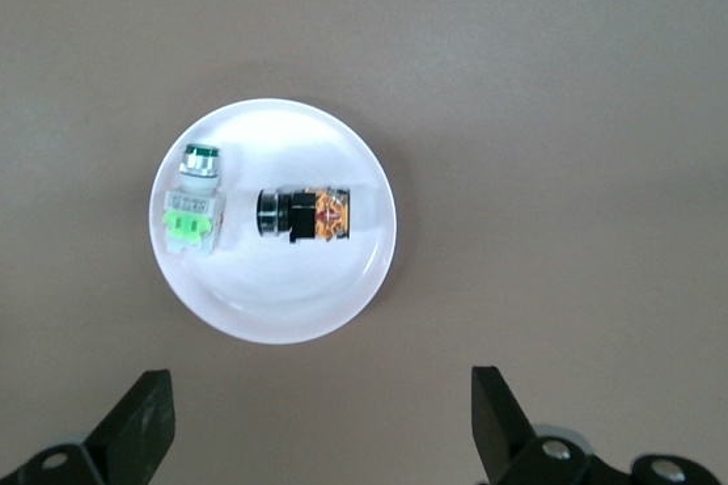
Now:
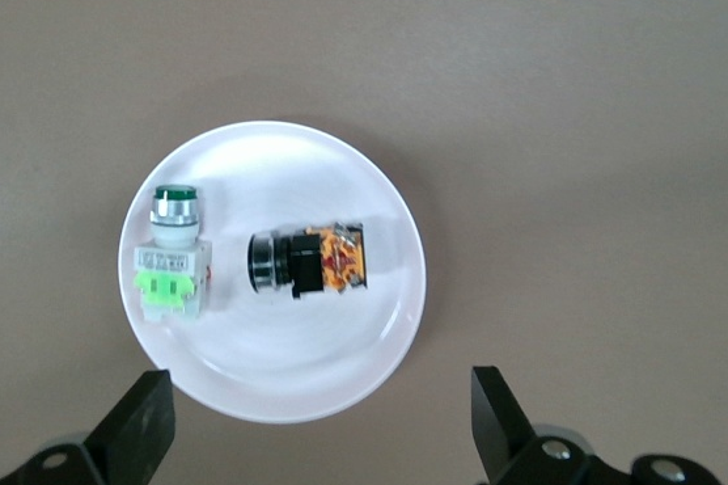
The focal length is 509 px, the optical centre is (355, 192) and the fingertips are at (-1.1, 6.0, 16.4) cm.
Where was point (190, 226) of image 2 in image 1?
[212, 178]
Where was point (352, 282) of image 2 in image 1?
[338, 234]
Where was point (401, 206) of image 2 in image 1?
[382, 178]
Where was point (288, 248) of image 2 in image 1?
[289, 202]
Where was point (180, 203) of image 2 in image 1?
[205, 159]
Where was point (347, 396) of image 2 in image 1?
[327, 325]
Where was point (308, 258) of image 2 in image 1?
[305, 211]
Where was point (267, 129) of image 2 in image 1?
[280, 106]
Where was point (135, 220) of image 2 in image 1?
[167, 170]
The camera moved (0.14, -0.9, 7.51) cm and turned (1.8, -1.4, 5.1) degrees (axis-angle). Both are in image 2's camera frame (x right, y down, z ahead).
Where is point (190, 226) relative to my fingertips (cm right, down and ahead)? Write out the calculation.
Match in image 1: (212, 178)
Lens distortion: small
With the camera's turn undone = (212, 178) rotated by (-1.8, 1.4, -5.1) degrees = (225, 206)
Shift in x = 225 - 190 = 35 px
Pixels from centre = 225 - 355 = -130 px
Depth = (focal length · move right - pixels from centre · move ahead) / shift = (509 · 0.14 - (-130) · 7.51) / 35 = (71.26 - (-976.3)) / 35 = 1047.56 / 35 = 29.9 cm
Right of the camera = (x - centre x) · depth / focal length = (190 - 355) · 29.9 / 509 = -9.7 cm
Down from the camera = (y - centre y) · depth / focal length = (226 - 192) · 29.9 / 509 = 2.0 cm
From the fingertips = (right, down, depth) - fingertips = (-9.7, 2.0, 29.9) - (-1.1, 6.0, 16.4) = (-8.6, -4.0, 13.5) cm
Between the fingers? no
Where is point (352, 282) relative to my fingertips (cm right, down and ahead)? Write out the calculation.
Match in image 1: (338, 234)
Lens distortion: small
With the camera's turn undone = (338, 234) rotated by (-1.8, 1.4, -5.1) degrees = (355, 251)
Shift in y = 251 - 282 = -31 px
Pixels from centre = 251 - 192 = 59 px
Depth = (focal length · move down - pixels from centre · move ahead) / shift = (509 · (-0.9) - 59 · 7.51) / (-31) = (-458.1 - 443.09) / (-31) = -901.19 / (-31) = 29.1 cm
Right of the camera = (x - centre x) · depth / focal length = (352 - 355) · 29.1 / 509 = -0.2 cm
Down from the camera = (y - centre y) · depth / focal length = (282 - 192) · 29.1 / 509 = 5.1 cm
From the fingertips = (right, down, depth) - fingertips = (-0.2, 5.1, 29.1) - (-1.1, 6.0, 16.4) = (0.9, -0.9, 12.7) cm
Between the fingers? no
